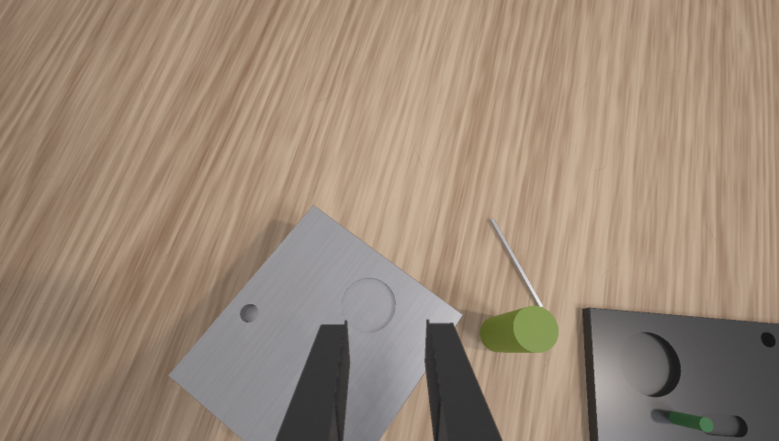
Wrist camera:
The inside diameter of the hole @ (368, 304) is 2.9 centimetres.
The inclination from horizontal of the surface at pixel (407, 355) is 0 degrees.
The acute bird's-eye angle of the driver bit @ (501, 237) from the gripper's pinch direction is 66 degrees.
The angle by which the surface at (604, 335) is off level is 0 degrees.
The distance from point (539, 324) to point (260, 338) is 14.1 centimetres.
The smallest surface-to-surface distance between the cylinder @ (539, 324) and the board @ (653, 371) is 4.6 centimetres.
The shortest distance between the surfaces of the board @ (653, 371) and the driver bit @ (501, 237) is 2.7 centimetres.
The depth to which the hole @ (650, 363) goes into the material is 0.7 centimetres.
